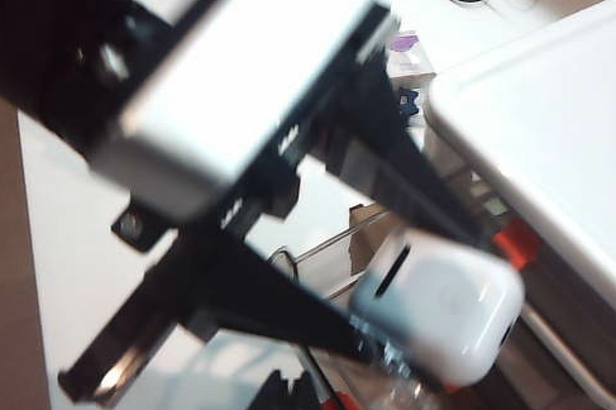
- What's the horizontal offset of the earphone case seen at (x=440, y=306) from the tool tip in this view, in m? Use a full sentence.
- The left-right offset of the earphone case seen at (x=440, y=306) with respect to the end effector is 0.037 metres to the right.
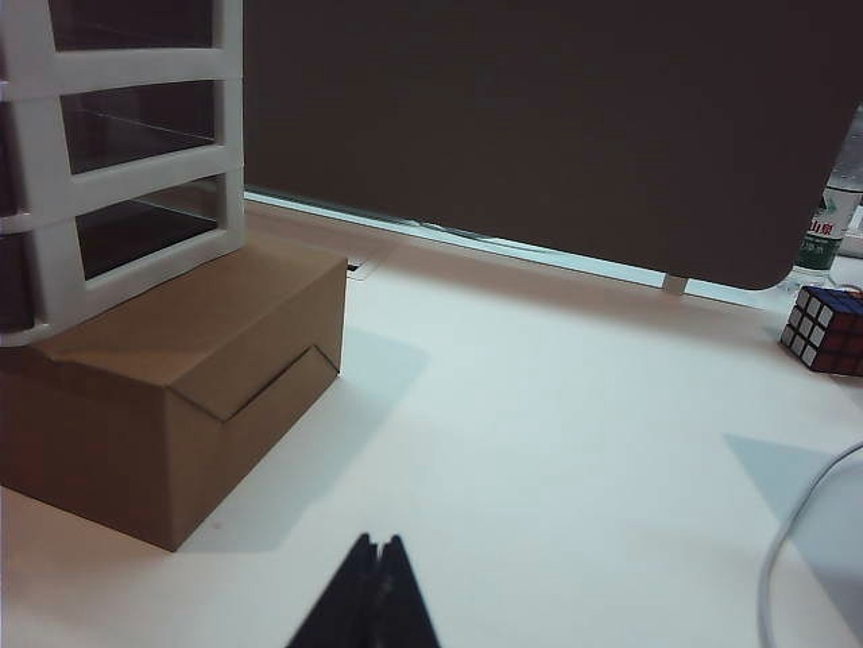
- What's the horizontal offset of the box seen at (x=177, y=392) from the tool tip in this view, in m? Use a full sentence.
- The left-right offset of the box seen at (x=177, y=392) with respect to the end effector is 0.104 metres to the left.
